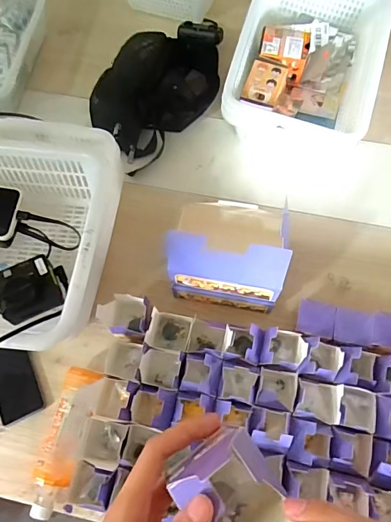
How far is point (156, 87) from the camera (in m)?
0.863
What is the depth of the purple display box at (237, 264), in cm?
67.5
